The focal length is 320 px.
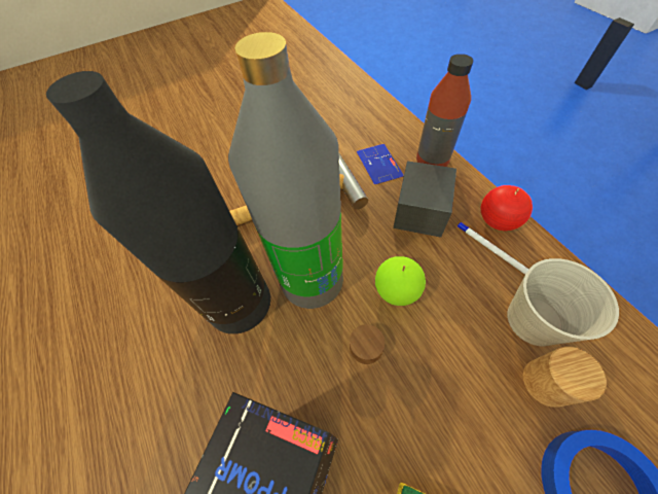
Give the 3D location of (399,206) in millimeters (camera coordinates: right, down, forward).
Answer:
(97, -56, 446)

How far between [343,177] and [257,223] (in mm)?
262

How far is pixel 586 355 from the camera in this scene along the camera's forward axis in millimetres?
326

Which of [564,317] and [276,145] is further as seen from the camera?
[564,317]

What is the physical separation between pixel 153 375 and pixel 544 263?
480 millimetres

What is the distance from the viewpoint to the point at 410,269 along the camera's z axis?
0.39 meters

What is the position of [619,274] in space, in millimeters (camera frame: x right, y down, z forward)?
(1088, 102, 1211)

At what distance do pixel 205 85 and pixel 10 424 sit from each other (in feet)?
2.19

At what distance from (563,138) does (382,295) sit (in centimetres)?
173.2

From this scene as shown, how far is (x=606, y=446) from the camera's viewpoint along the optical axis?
1.034ft

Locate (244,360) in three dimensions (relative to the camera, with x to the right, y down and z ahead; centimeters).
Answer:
(-10.5, 14.1, 40.0)

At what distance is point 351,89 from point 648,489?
2.377 feet

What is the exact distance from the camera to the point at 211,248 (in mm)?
270

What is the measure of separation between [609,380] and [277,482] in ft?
1.30

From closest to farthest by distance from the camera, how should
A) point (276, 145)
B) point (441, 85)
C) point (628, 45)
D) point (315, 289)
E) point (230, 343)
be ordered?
1. point (276, 145)
2. point (315, 289)
3. point (230, 343)
4. point (441, 85)
5. point (628, 45)

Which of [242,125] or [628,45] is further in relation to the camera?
[628,45]

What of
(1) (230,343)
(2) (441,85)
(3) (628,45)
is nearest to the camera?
(1) (230,343)

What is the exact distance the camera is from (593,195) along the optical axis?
4.627 ft

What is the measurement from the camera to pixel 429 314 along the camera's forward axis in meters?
0.42

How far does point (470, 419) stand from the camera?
1.162ft

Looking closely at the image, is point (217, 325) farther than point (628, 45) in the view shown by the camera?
No

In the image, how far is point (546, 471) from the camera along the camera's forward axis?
0.32m

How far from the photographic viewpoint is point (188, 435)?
14.18 inches
